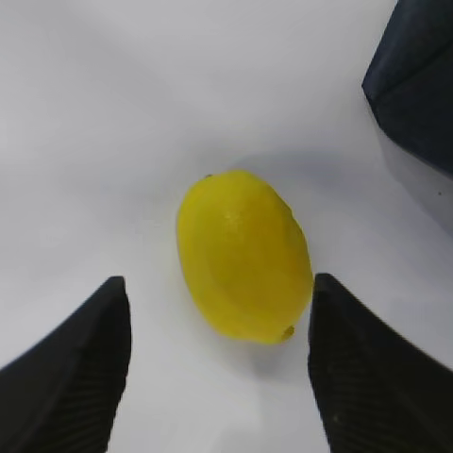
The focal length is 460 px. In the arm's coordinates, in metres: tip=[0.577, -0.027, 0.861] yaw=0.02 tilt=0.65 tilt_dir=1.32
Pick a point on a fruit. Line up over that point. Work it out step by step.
Fruit: pixel (244, 256)
Spot straight below the gripper: (173, 304)
Error right in the picture ~ 0.019 m
Error up in the picture ~ 0.017 m
Picture right, in the arm's axes = (cos(yaw), sin(yaw)) = (cos(0.02), sin(0.02)) = (1.000, 0.020)
Picture up, in the arm's axes = (-sin(yaw), cos(yaw)) = (-0.020, 1.000)
Move = error right * picture right + error up * picture up = 0.019 * (1.000, 0.020) + 0.017 * (-0.020, 1.000) = (0.019, 0.017) m
New position = tip + move = (0.577, -0.027) + (0.019, 0.017) = (0.596, -0.010) m
Distance to move = sqrt(0.019**2 + 0.017**2) = 0.025 m
Lined up before moving (within 0.02 m)? 0.025 >= 0.02, so no
